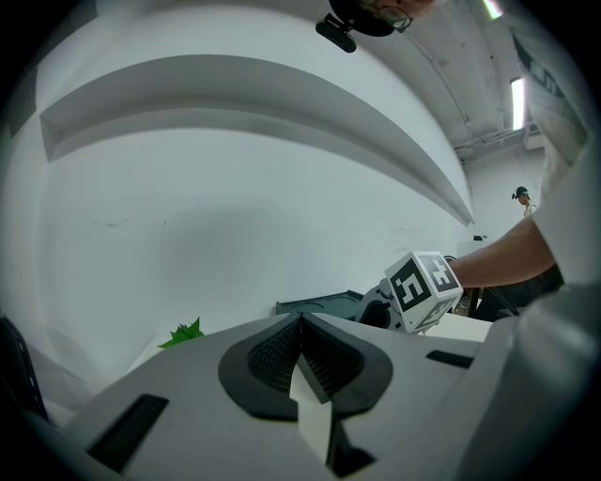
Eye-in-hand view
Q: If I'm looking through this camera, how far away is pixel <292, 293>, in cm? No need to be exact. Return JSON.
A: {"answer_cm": 38}
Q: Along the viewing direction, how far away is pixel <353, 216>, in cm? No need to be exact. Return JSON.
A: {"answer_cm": 49}
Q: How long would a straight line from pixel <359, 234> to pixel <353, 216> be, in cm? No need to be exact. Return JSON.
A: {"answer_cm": 7}
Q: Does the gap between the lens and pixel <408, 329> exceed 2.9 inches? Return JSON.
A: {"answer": true}
